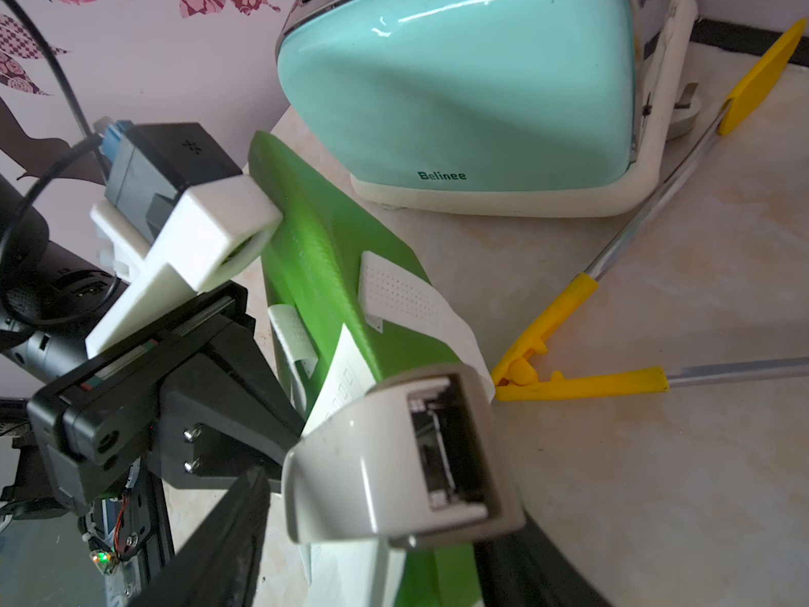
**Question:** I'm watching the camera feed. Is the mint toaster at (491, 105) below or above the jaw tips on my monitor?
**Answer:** Above

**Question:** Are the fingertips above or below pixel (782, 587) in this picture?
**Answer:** Above

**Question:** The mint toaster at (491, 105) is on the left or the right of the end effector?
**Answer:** Right

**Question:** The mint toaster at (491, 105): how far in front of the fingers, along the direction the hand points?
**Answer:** 18 centimetres

